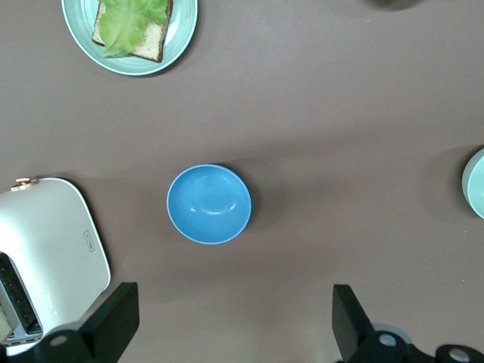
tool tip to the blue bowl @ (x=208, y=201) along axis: 0.403 m
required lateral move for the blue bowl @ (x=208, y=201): left
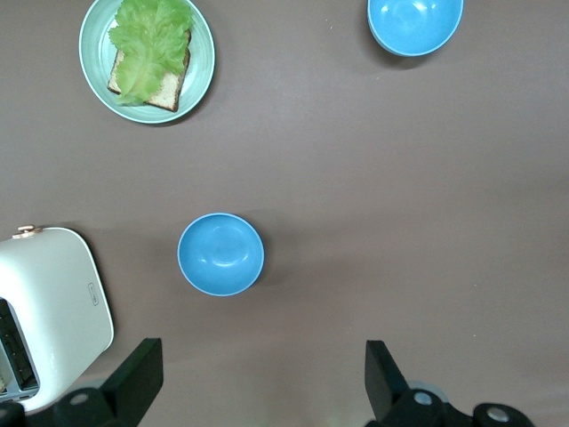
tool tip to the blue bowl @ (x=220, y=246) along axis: 0.416 m
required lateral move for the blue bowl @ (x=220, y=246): left
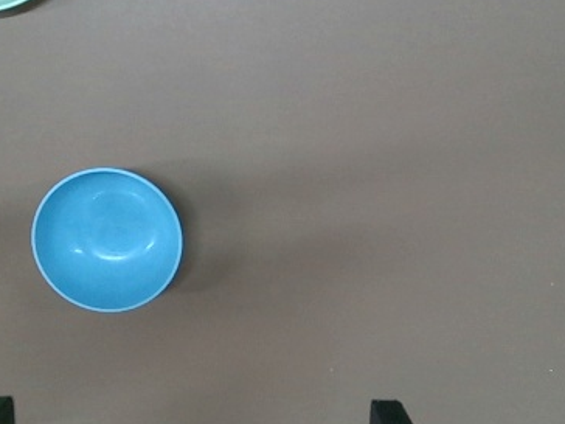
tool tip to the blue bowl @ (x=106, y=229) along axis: 0.419 m
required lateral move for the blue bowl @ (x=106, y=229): left
